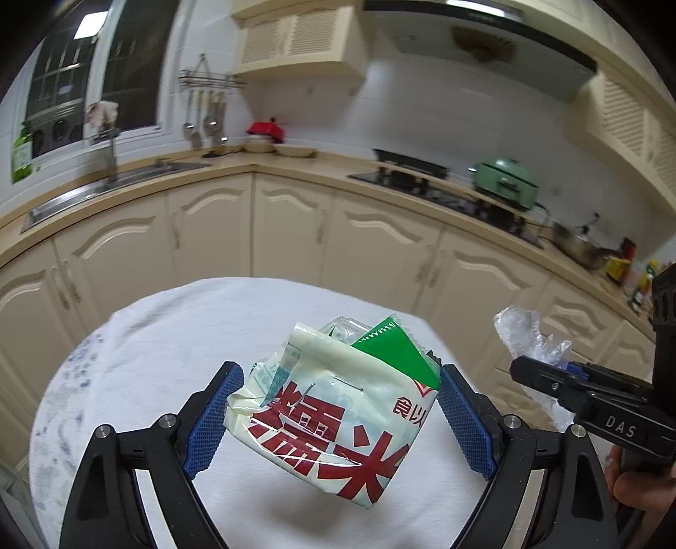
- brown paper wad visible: nope
